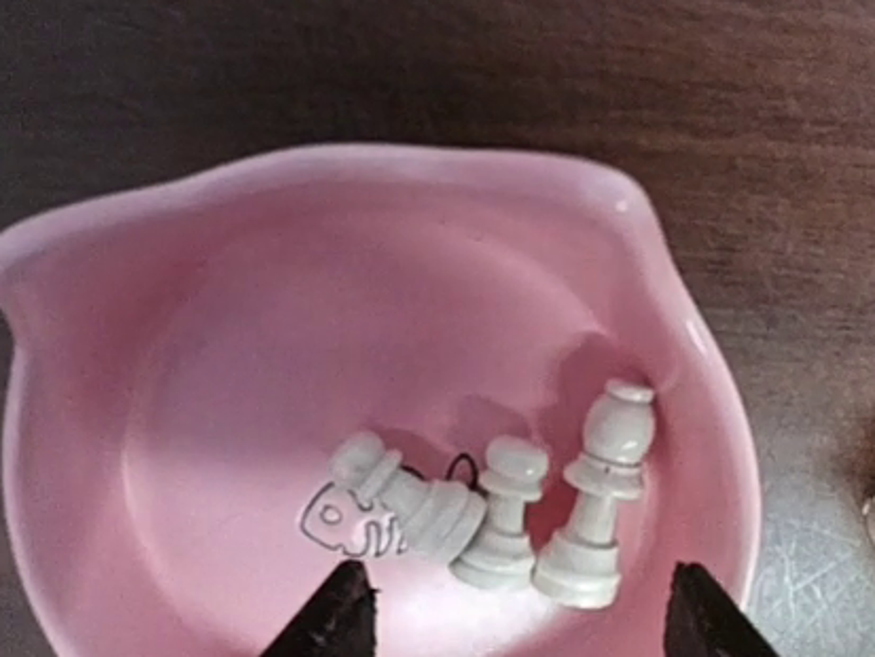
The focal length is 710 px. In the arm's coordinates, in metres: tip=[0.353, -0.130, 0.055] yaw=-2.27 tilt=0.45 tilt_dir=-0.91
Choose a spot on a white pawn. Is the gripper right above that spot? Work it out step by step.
White pawn: at (577, 562)
Where the gripper would land: (508, 530)
Gap right in the picture ≈ 0.012 m
Gap up in the picture ≈ -0.007 m
Picture right, in the arm's axes = (cos(yaw), sin(yaw)) = (cos(-2.27), sin(-2.27)) = (-0.644, -0.765)
Picture up, in the arm's axes = (-sin(yaw), cos(yaw)) = (0.765, -0.644)
Move = gap right × picture right + gap up × picture up = 0.012 × (-0.644, -0.765) + (-0.007) × (0.765, -0.644) = (-0.013, -0.005) m
Goal = tip + move = (0.353, -0.130) + (-0.013, -0.005) = (0.340, -0.135) m
Length of the move = √((-0.013)² + (-0.005)²) = 0.014 m
Lined up (within 0.02 m)? 0.014 < 0.02, so yes
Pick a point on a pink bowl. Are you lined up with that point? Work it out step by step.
Pink bowl: at (229, 318)
Where the gripper would land: (508, 530)
Gap right in the picture ≈ -0.051 m
Gap up in the picture ≈ 0.036 m
Picture right, in the arm's axes = (cos(yaw), sin(yaw)) = (cos(-2.27), sin(-2.27)) = (-0.644, -0.765)
Picture up, in the arm's axes = (-sin(yaw), cos(yaw)) = (0.765, -0.644)
Move = gap right × picture right + gap up × picture up = -0.051 × (-0.644, -0.765) + 0.036 × (0.765, -0.644) = (0.060, 0.016) m
Goal = tip + move = (0.353, -0.130) + (0.060, 0.016) = (0.413, -0.114) m
Length of the move = √(0.060² + 0.016²) = 0.062 m
Lined up (within 0.02 m)? 0.062 ≥ 0.02, so no
